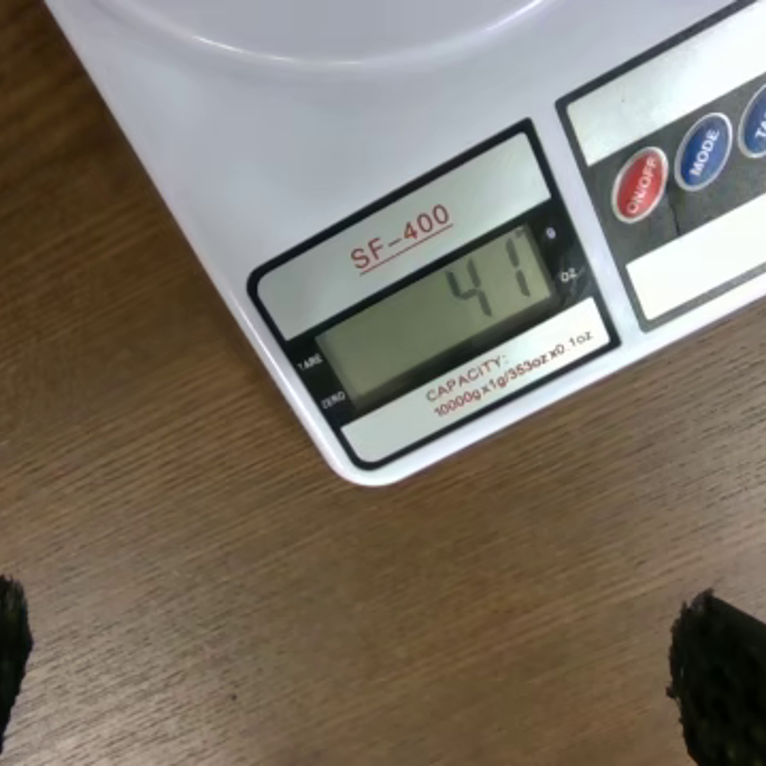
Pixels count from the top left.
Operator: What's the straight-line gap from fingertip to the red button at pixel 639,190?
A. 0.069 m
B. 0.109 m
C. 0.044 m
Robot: B
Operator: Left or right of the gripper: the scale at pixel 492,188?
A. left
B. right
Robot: B
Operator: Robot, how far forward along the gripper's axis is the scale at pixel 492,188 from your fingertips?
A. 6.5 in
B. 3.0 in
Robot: B
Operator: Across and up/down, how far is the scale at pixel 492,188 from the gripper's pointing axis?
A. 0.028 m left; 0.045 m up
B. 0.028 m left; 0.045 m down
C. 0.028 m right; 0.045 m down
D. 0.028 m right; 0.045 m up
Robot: D
